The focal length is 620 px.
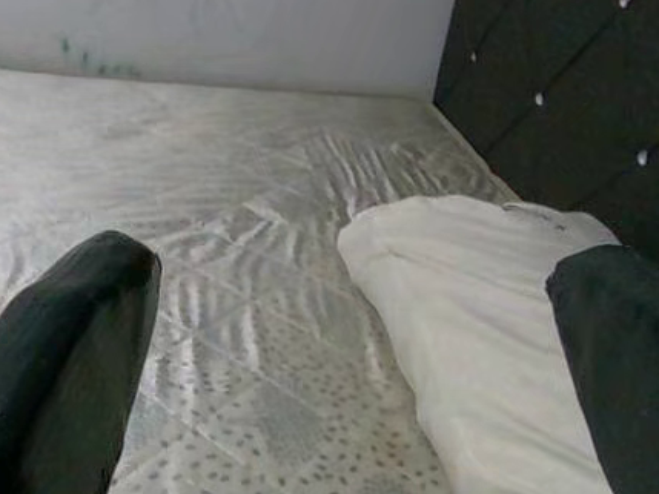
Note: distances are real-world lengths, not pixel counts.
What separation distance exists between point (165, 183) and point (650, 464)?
3.128 feet

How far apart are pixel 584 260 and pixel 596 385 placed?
0.75 inches

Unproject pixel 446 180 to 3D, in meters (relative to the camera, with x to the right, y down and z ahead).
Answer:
(0.214, -0.122, 1.149)

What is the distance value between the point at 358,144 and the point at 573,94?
1.322ft

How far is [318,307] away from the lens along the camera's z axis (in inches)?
30.37

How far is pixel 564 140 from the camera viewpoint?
101.6 centimetres

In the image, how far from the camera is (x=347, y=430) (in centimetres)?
61.0

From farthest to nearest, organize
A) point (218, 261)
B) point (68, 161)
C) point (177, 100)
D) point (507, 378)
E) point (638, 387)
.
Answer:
point (177, 100) > point (68, 161) > point (218, 261) > point (507, 378) > point (638, 387)

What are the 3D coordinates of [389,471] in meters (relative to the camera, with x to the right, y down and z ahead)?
(0.055, 0.207, 0.576)

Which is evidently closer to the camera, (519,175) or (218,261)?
(218,261)

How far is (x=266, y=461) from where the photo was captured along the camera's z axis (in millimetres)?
562

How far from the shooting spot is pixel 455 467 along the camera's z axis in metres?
0.500

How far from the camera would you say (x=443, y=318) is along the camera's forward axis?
58.7 centimetres

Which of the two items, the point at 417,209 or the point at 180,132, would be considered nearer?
the point at 417,209

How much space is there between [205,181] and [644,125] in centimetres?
64.6

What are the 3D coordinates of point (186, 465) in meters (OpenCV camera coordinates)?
(-0.125, 0.192, 0.542)

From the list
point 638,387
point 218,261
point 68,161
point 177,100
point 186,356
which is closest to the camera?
point 638,387

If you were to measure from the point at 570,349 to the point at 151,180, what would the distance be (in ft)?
3.089

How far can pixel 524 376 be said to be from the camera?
19.76 inches

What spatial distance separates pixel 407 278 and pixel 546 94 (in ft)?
1.882

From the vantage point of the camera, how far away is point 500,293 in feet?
1.912

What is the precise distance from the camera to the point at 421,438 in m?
0.624

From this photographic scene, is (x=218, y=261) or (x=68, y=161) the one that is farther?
(x=68, y=161)
